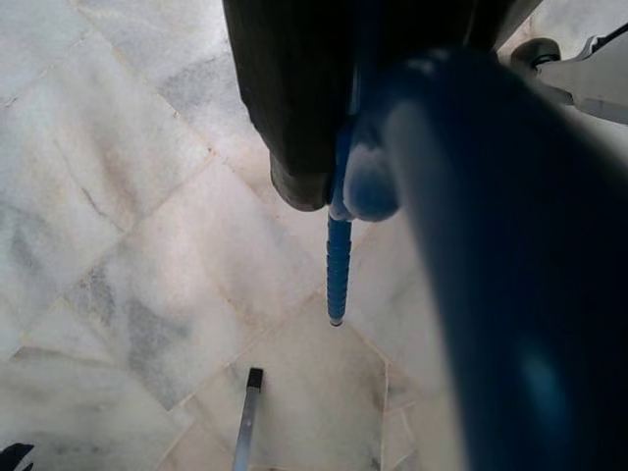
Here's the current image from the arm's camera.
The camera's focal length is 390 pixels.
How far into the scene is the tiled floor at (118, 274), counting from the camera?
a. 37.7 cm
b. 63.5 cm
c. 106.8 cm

b

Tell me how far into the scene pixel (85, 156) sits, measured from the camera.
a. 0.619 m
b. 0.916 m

a

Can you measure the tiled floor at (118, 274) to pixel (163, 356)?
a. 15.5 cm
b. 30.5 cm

a

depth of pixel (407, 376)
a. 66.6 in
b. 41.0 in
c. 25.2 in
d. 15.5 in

c

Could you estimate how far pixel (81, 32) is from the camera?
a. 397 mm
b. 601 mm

b

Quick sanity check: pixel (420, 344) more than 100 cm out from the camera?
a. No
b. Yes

a

